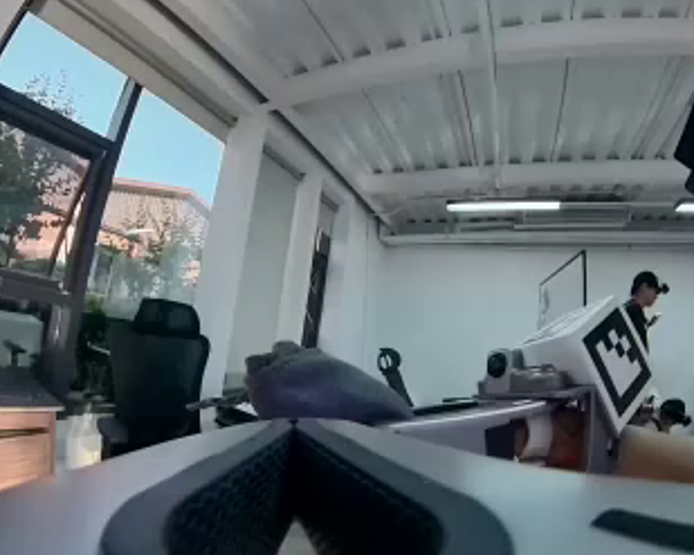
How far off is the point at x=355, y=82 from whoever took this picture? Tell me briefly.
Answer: Somewhere near 2.22 meters.
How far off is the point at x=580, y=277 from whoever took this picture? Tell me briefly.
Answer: Somewhere near 2.17 meters.
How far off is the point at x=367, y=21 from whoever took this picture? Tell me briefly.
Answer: Somewhere near 1.84 meters.
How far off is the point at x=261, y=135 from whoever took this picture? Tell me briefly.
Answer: Somewhere near 2.50 meters.
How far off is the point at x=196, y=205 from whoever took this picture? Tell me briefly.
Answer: Somewhere near 2.33 meters.
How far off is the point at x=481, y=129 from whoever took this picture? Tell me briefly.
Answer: Somewhere near 2.90 meters.
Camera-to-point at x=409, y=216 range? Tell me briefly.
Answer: Around 4.75 meters.
